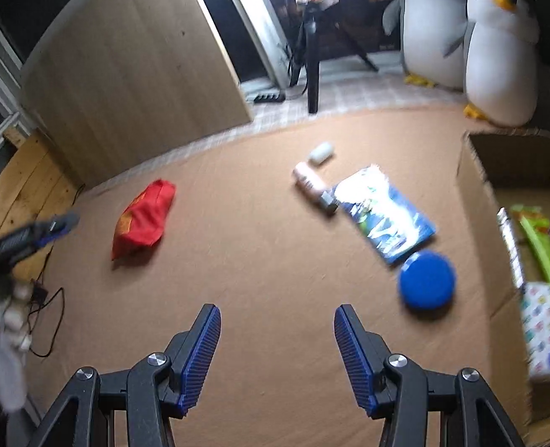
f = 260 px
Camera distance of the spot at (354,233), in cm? 24.5
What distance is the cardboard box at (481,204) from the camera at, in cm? 16.3
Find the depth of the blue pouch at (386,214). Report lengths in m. 0.235
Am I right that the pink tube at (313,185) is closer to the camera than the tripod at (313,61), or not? Yes
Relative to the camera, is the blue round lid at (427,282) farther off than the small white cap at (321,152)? No
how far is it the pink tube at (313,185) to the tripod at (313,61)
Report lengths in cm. 23.5
